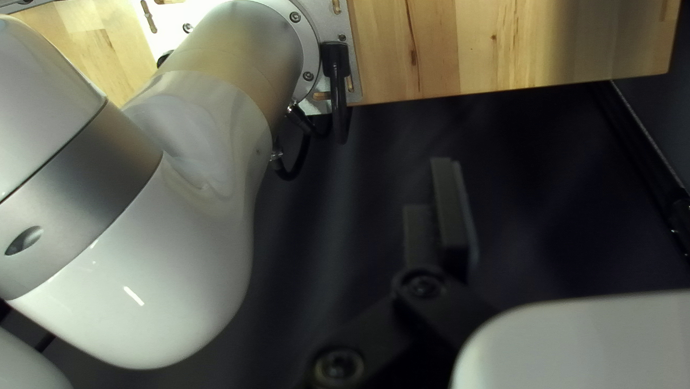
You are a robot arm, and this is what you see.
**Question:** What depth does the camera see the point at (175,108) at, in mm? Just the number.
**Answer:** 334

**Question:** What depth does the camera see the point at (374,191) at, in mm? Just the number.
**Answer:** 777

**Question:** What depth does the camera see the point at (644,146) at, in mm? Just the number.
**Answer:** 702

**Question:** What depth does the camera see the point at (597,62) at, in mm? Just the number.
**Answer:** 484

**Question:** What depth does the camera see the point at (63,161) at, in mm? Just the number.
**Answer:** 236

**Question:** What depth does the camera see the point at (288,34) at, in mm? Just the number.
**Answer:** 448

